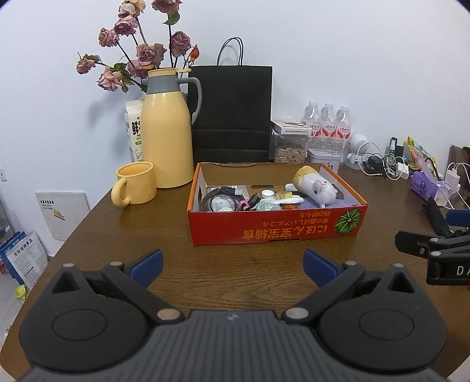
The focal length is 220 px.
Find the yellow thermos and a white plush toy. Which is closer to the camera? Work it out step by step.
Yellow thermos: pixel (167, 141), depth ≈ 50.4 cm
White plush toy: pixel (317, 187), depth ≈ 39.0 cm
Compare the depths: 39.0 < 50.4
Answer: white plush toy
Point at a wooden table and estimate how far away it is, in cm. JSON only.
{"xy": [176, 264], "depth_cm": 32.4}
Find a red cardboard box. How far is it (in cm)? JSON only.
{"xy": [278, 226], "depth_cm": 35.2}
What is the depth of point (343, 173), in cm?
67.7
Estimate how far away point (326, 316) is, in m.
0.053
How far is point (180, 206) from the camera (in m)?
0.481
